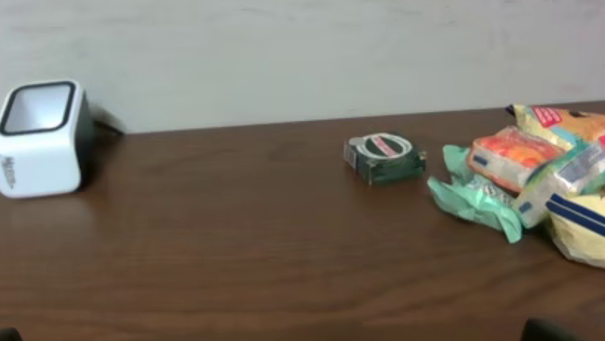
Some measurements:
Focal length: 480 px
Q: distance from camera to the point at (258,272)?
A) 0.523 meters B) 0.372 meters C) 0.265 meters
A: B
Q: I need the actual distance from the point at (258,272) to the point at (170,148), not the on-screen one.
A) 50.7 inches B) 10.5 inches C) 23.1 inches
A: B
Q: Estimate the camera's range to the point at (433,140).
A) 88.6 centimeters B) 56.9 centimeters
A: B
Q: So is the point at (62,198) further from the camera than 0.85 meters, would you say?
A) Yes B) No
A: B
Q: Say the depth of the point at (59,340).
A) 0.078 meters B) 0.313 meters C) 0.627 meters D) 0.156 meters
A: B
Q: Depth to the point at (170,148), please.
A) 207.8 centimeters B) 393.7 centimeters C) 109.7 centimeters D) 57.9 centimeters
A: D
